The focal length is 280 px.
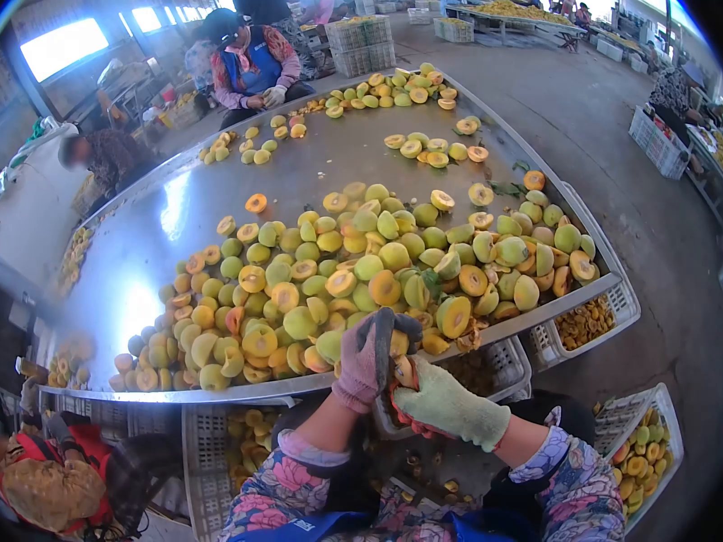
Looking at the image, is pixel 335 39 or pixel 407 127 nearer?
pixel 407 127

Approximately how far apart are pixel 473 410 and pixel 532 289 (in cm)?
24.9

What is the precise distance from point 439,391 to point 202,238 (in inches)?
28.09

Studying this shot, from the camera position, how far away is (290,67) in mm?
1053

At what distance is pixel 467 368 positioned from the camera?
732 mm

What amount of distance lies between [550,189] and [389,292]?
0.482 m

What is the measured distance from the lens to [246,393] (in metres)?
0.414

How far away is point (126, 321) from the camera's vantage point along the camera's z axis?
0.595 m

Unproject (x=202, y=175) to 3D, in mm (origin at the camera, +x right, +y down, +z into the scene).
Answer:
(-609, -371, 895)

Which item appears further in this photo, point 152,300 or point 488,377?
point 488,377

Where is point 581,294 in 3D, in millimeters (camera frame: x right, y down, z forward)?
(388, 42, 372)

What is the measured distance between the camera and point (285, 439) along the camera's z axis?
30.0cm

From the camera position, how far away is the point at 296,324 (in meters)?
0.453

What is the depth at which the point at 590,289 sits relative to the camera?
1.223 ft

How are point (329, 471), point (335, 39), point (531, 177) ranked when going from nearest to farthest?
point (531, 177)
point (329, 471)
point (335, 39)

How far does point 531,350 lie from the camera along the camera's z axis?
659 mm

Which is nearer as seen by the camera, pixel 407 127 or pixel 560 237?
pixel 560 237

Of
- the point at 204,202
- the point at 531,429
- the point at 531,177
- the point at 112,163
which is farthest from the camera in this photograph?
the point at 112,163

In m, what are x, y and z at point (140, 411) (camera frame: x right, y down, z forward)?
(-0.794, 0.519, 0.666)

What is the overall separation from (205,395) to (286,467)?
24.6 cm

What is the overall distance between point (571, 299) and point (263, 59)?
148.2 centimetres

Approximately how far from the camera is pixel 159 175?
3.235 feet

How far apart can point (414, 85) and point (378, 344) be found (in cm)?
94.2
